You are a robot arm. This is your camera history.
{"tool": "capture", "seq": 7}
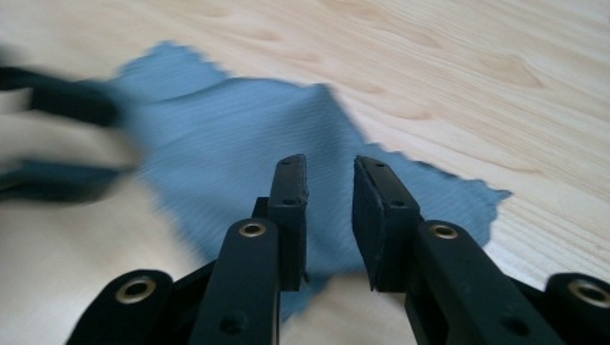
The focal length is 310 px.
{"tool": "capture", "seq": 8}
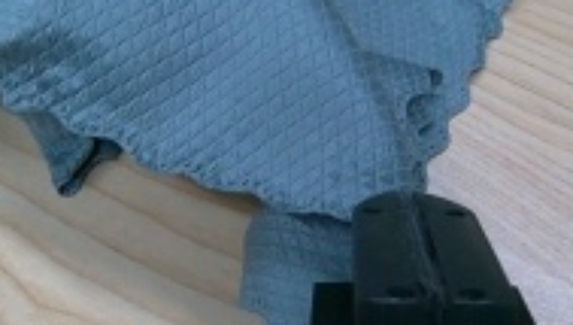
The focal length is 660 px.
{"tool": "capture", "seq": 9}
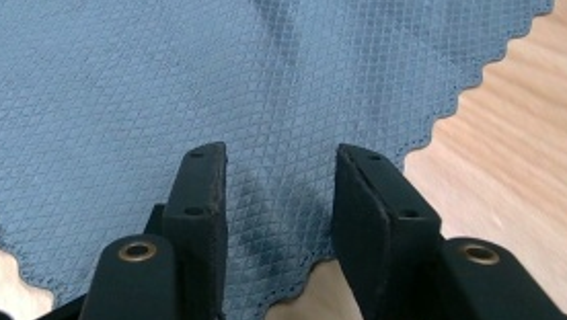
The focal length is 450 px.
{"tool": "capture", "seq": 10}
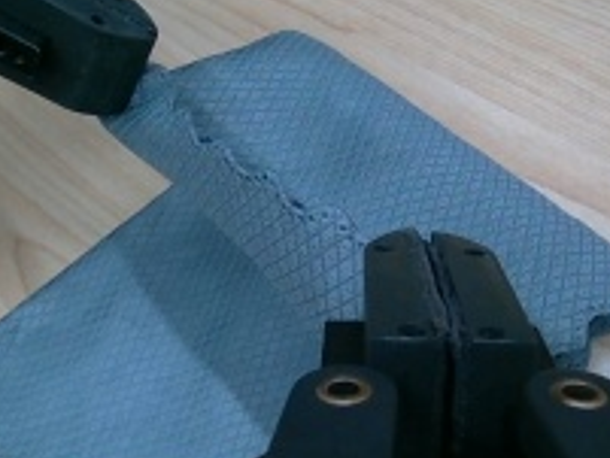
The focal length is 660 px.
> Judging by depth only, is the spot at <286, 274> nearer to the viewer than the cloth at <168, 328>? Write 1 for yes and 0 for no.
1
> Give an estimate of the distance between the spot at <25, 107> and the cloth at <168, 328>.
5 inches
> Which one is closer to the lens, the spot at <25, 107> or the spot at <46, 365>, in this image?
the spot at <46, 365>
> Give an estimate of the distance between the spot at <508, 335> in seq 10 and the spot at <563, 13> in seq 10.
7 inches
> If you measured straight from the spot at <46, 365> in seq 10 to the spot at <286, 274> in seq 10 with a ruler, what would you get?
4 inches
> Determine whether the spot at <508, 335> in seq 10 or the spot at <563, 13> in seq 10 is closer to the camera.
the spot at <508, 335> in seq 10
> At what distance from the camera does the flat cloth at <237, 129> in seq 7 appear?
7 inches
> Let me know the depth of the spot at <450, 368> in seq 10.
3 inches
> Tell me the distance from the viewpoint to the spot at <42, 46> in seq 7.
9 inches
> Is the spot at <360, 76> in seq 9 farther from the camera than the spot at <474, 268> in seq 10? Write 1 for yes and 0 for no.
1
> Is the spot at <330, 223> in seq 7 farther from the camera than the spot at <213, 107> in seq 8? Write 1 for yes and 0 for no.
1
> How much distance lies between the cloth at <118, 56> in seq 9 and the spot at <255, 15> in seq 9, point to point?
2 inches
